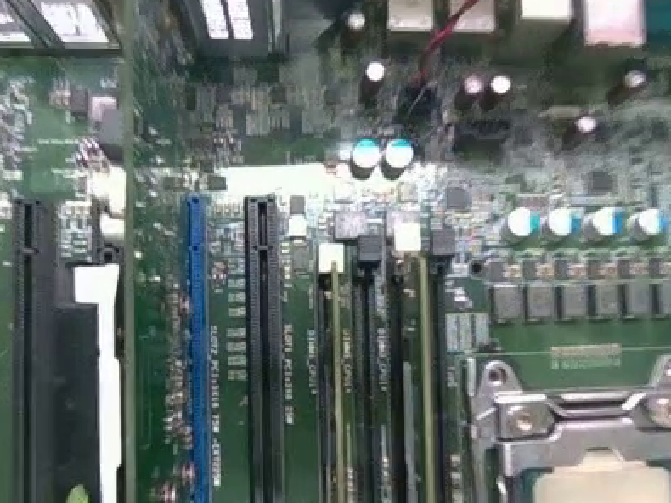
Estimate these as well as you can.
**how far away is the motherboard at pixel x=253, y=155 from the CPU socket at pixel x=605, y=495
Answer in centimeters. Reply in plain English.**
The segment joining the CPU socket at pixel x=605, y=495 and the motherboard at pixel x=253, y=155 has a length of 14.2 cm.

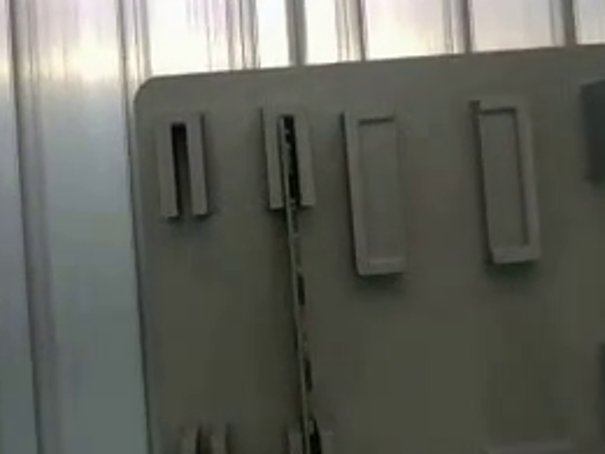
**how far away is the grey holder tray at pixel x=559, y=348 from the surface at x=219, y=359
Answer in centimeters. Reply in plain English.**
The segment joining the surface at x=219, y=359 and the grey holder tray at pixel x=559, y=348 has a length of 12.1 cm.

